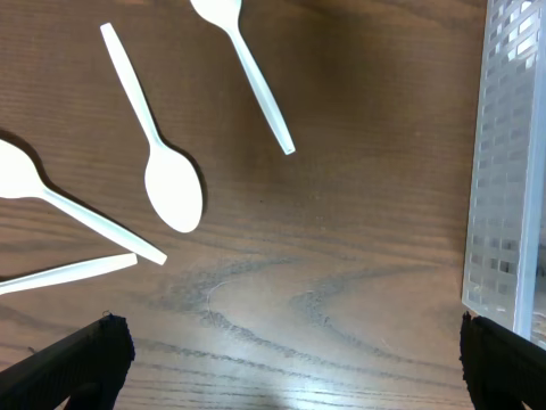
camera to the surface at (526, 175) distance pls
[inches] 7.5 in
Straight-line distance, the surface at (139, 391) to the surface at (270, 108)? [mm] 234 mm
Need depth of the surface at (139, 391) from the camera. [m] 0.281 m
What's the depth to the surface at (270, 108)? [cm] 27.9 cm
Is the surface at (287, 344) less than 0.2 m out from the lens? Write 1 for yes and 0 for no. 0
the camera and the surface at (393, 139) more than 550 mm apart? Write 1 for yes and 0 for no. 0
